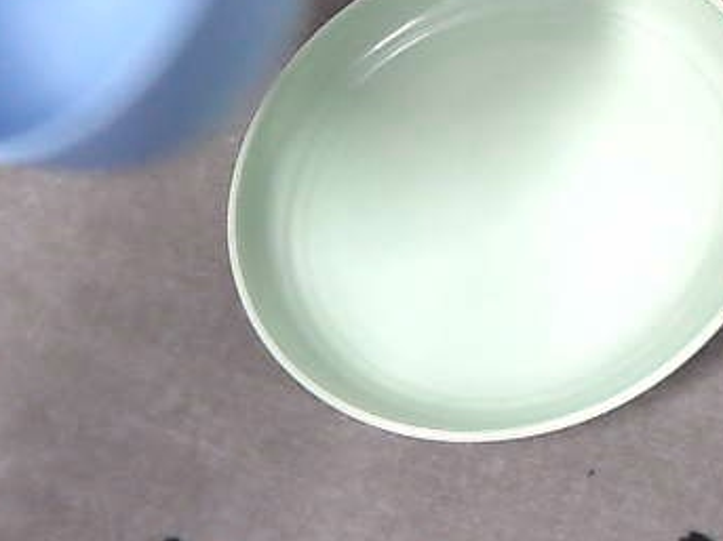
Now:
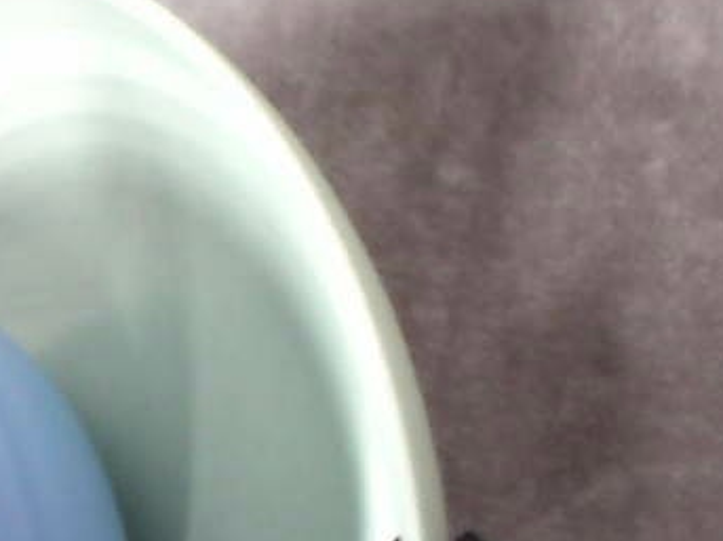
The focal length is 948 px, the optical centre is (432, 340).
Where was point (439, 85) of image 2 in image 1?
out of view
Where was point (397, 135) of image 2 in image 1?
out of view
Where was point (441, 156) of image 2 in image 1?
out of view
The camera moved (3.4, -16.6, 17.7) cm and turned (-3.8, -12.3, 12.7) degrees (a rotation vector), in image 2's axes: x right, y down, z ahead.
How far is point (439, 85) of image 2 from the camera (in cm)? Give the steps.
Same point in image 1: out of view, so can't triangulate
Estimated depth ≈ 22.8 cm
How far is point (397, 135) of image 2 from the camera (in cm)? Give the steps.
Same point in image 1: out of view, so can't triangulate
Estimated depth ≈ 23.1 cm
